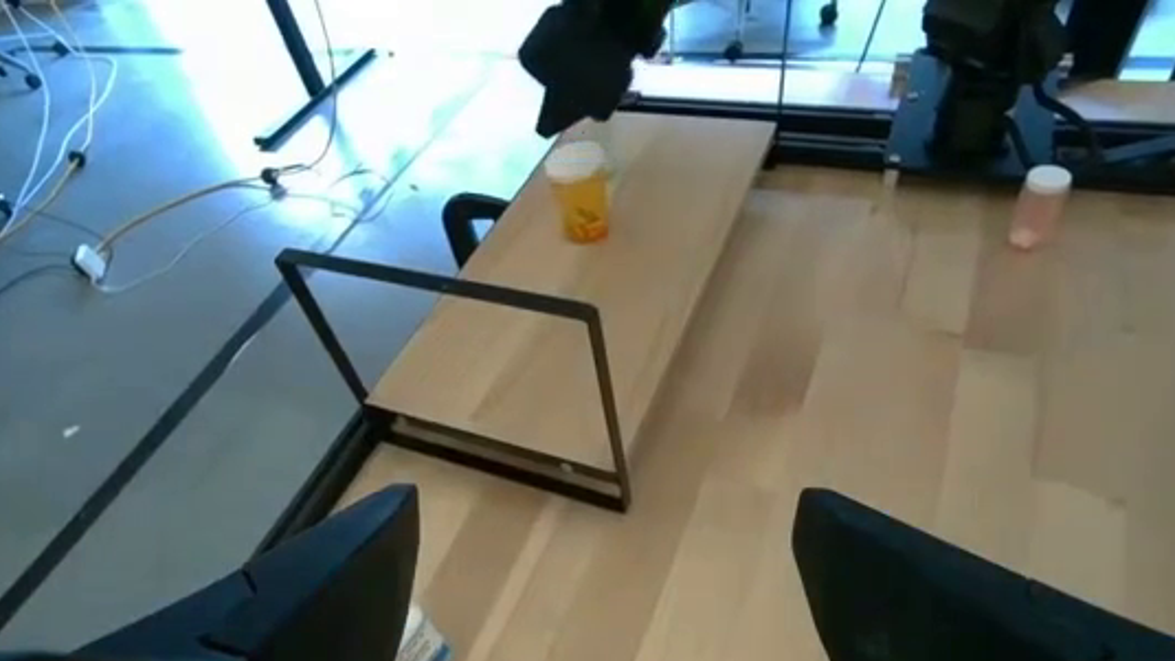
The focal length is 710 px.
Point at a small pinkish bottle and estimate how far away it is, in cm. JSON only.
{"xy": [1048, 178], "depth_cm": 51.4}
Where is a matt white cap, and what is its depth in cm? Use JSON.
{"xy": [574, 163], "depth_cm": 54.4}
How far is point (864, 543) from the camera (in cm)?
8.7
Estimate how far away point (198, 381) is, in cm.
192.6
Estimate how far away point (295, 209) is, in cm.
239.8
